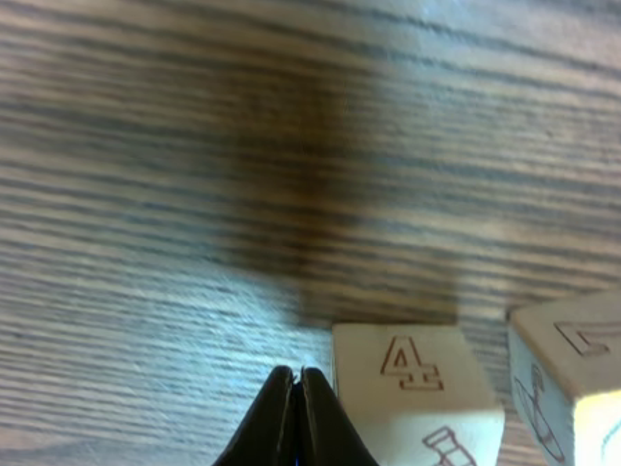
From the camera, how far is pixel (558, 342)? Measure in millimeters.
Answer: About 94 mm.
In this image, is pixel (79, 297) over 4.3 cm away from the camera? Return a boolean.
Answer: True
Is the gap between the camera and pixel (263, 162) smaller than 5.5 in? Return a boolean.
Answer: True
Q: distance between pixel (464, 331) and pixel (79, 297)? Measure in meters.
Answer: About 0.094 m.
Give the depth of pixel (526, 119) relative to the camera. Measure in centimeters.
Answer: About 9.2 cm.
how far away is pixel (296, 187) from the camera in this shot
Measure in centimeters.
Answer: About 9.7 cm.
